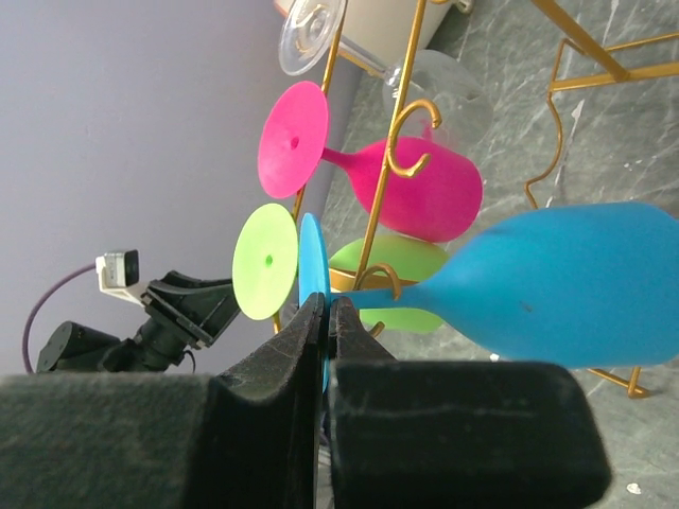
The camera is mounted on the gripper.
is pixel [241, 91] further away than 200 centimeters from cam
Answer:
no
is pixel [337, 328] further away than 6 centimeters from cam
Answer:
yes
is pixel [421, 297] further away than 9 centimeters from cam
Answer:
yes
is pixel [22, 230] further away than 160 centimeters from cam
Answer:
no
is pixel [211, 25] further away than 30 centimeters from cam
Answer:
yes
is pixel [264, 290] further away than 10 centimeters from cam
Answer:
yes
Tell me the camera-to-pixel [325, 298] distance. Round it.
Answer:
14 centimeters
